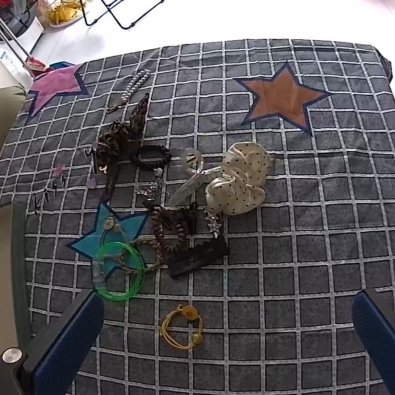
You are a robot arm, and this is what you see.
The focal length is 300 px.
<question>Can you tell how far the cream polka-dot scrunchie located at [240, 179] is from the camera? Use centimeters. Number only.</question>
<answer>33.3</answer>
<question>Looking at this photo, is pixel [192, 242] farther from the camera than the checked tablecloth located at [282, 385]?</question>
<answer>Yes.</answer>
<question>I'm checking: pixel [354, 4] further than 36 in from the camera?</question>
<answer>Yes.</answer>
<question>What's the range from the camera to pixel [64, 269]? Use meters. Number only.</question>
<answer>0.389</answer>
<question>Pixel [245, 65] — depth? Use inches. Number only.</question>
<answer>18.7</answer>
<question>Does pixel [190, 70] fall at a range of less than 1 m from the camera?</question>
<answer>Yes.</answer>
